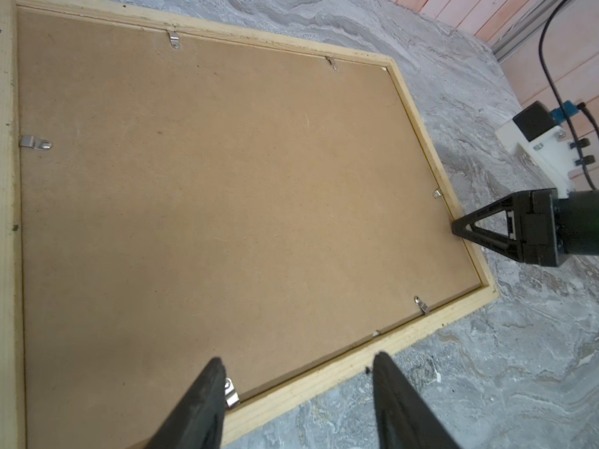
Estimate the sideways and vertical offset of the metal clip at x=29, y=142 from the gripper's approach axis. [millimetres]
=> 180 millimetres left / 37 millimetres up
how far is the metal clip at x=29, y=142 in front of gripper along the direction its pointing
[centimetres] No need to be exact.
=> 13 centimetres
